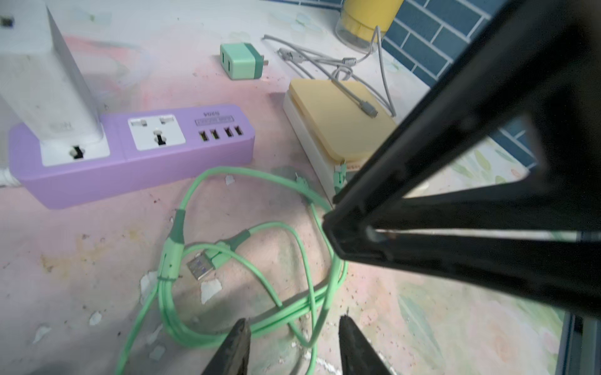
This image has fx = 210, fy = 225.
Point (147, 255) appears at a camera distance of 14.4 cm.
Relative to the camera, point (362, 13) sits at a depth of 42.1 cm.
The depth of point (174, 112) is 18.1 cm.
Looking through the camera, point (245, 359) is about 8.2 cm away.
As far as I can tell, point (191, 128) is 17.7 cm from the camera.
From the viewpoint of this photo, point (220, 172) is 19.6 cm away.
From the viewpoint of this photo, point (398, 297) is 18.8 cm away.
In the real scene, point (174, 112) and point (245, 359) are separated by 18.3 cm, point to point.
